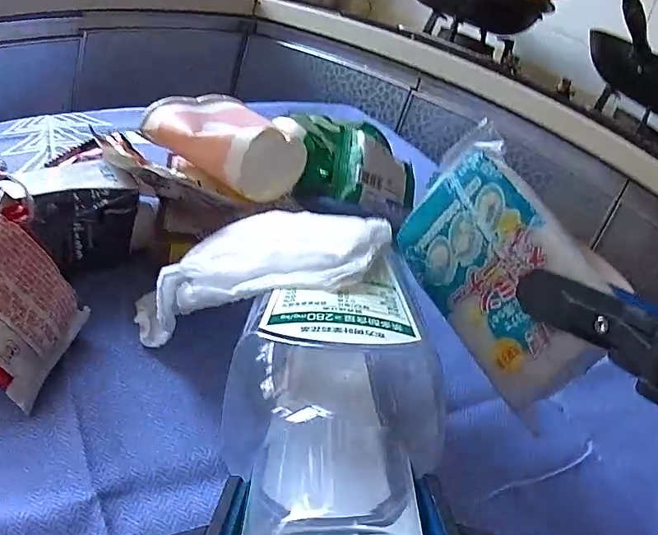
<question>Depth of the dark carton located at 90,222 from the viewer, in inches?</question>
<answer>9.1 in</answer>
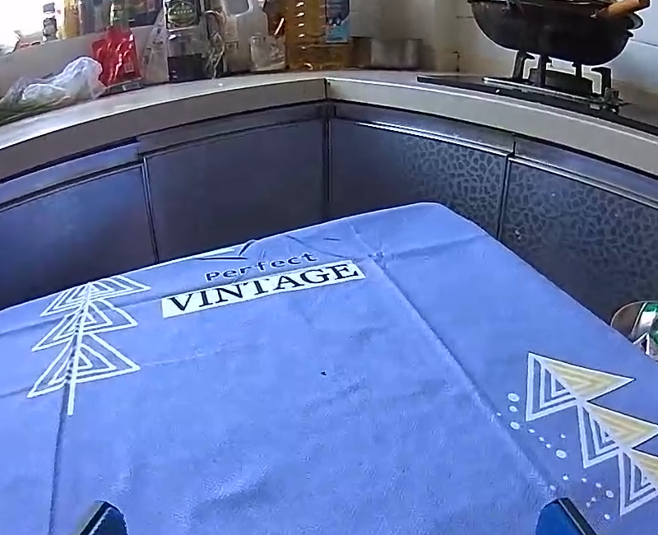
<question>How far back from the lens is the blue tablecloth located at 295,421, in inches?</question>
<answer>11.1 in</answer>
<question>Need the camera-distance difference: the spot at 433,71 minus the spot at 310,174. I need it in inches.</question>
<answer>9.5 in</answer>
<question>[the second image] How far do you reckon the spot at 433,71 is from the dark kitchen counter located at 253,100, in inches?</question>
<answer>23.0 in</answer>
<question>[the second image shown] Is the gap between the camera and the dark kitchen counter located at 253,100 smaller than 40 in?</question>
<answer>yes</answer>
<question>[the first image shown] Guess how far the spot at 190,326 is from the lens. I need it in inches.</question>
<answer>9.5 in</answer>
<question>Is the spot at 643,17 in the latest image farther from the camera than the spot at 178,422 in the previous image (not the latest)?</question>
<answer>yes</answer>
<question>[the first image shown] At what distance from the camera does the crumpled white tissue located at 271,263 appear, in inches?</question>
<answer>6.6 in</answer>
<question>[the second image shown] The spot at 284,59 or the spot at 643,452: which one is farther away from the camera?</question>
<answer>the spot at 284,59</answer>
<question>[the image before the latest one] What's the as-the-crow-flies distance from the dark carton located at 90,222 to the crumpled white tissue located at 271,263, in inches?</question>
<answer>4.7 in</answer>
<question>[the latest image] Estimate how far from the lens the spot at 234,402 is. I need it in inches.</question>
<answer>11.7 in</answer>
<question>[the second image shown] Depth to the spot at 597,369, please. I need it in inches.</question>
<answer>12.3 in</answer>
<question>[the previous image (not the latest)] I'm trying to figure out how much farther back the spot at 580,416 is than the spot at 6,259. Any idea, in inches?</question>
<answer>3.8 in</answer>
